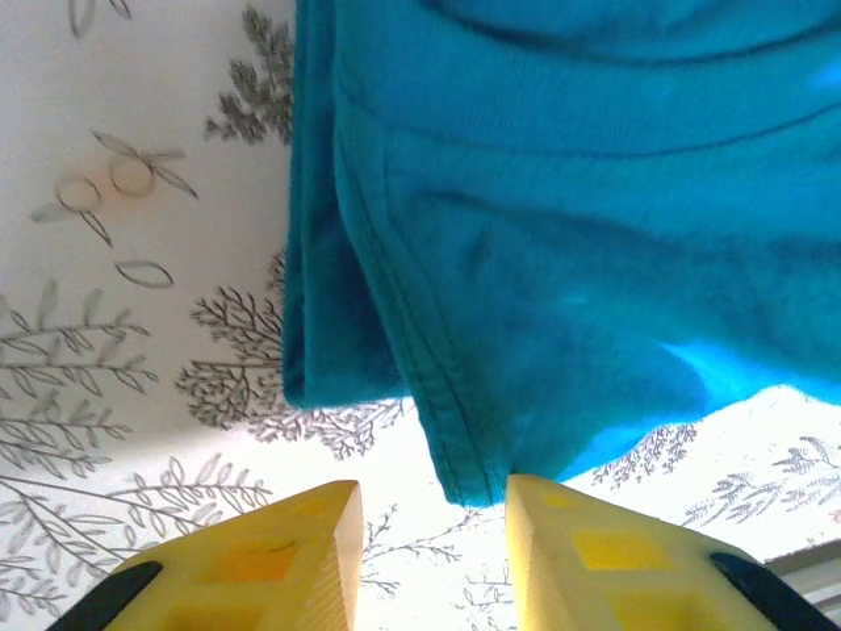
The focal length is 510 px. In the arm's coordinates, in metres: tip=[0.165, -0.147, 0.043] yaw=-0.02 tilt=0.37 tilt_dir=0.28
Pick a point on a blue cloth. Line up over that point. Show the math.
Blue cloth: at (565, 229)
Going straight down, the gripper lands at: (386, 418)
Offset right in the picture ≈ 0.038 m
Offset up in the picture ≈ 0.045 m
Picture right, in the arm's axes = (cos(yaw), sin(yaw)) = (cos(-0.02), sin(-0.02)) = (1.000, -0.020)
Picture up, in the arm's axes = (-sin(yaw), cos(yaw)) = (0.020, 1.000)
Move = offset right × picture right + offset up × picture up = 0.038 × (1.000, -0.020) + 0.045 × (0.020, 1.000) = (0.039, 0.044) m
New position = tip + move = (0.165, -0.147) + (0.039, 0.044) = (0.204, -0.103) m
Length of the move = √(0.039² + 0.044²) = 0.059 m
Lined up before the move (within 0.02 m)? 0.059 ≥ 0.02, so no
